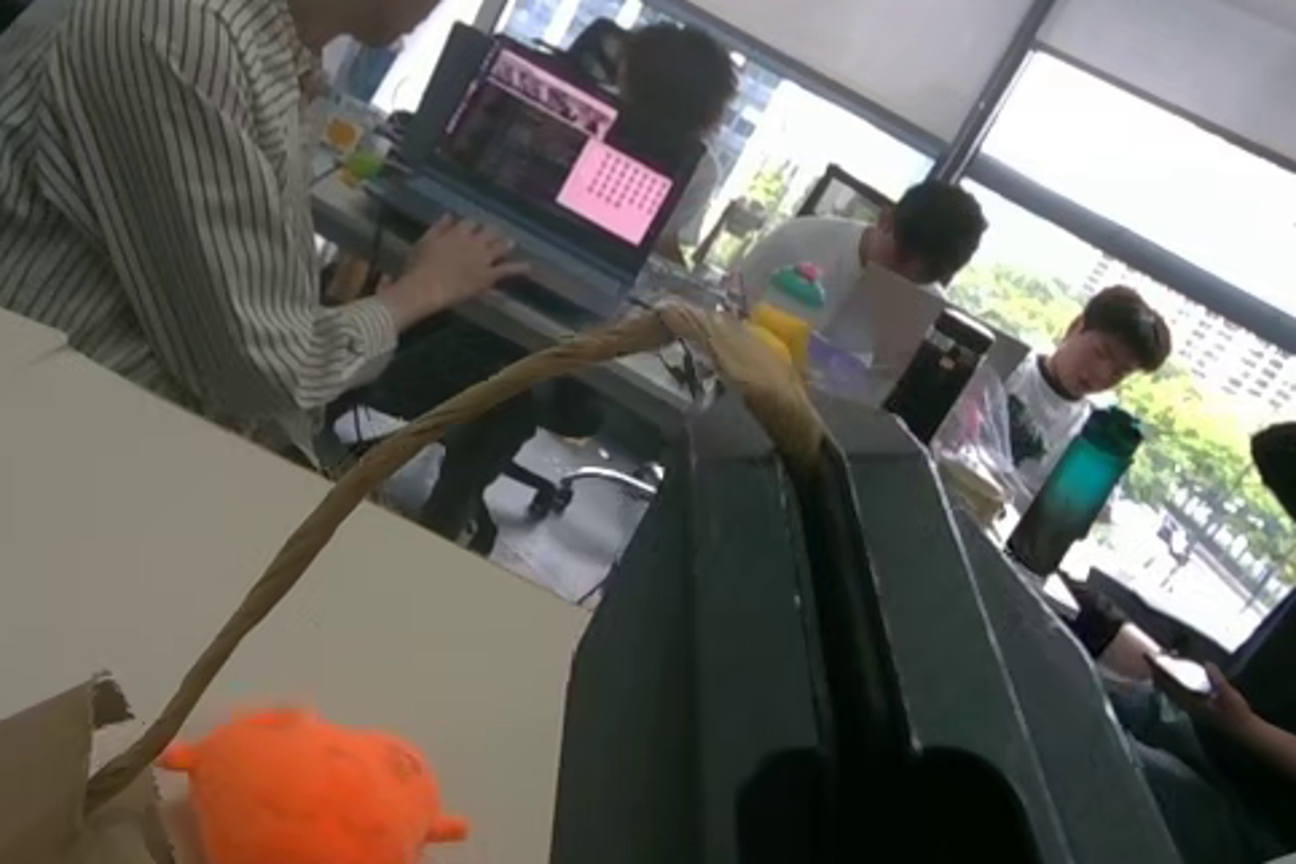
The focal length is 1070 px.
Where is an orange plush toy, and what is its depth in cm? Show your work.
Location: (317, 808)
Opposite edges: (206, 852), (417, 752)
Apparent size = sqrt((417 - 206)^2 + (852 - 752)^2) = 233 px
Actual size: about 7.9 cm
Depth = focal length * actual size / apparent size = 1070 * 7.9 / 233 = 36.3 cm
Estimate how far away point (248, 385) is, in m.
0.85
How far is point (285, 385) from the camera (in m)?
0.85
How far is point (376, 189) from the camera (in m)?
1.36
